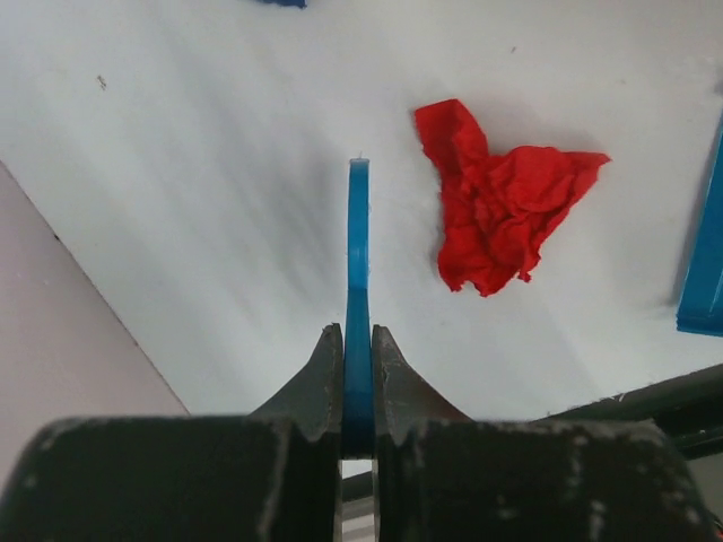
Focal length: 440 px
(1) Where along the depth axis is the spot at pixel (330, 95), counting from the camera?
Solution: 244 mm
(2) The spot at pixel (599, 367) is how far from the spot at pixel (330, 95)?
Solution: 230 mm
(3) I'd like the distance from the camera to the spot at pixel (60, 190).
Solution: 298 mm
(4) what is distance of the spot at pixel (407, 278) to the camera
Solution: 275 mm
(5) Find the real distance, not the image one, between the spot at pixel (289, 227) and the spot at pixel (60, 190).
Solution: 165 mm
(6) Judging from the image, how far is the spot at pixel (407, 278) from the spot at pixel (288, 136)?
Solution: 111 mm
